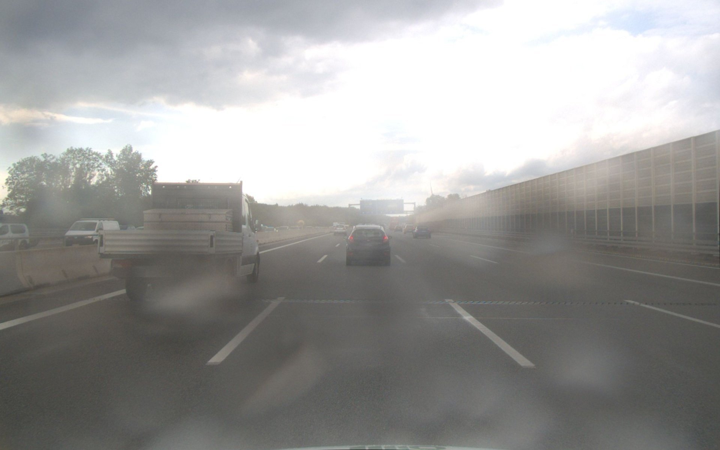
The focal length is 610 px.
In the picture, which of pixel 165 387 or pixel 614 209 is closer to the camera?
pixel 165 387

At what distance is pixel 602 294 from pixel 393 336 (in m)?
6.92

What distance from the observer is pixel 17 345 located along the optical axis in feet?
25.4

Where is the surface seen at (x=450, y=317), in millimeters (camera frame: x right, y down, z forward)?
(1400, 1513, 10059)

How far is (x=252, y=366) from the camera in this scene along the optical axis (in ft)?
21.8

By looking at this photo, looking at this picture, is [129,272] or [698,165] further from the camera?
[698,165]

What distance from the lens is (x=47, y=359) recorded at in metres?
6.86

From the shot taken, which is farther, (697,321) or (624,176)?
(624,176)

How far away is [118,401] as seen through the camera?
17.3 feet

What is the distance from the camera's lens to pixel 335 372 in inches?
250

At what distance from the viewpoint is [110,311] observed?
10.6 meters

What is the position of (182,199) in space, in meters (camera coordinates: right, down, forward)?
(-3.60, -0.41, 11.88)

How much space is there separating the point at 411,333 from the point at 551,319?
9.17 ft

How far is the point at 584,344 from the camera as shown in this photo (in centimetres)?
782

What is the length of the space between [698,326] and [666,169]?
82.7 ft

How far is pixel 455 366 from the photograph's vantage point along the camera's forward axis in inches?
258

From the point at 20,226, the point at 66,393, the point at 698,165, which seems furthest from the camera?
the point at 20,226

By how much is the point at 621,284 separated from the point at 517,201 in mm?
47708

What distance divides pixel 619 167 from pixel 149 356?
35633 mm

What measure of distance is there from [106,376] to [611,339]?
625cm

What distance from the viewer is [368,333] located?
8.46m

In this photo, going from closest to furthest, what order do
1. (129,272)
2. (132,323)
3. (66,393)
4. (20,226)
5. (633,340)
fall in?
(66,393), (633,340), (132,323), (129,272), (20,226)

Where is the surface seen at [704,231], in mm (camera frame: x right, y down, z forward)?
(15630, 437, 27960)
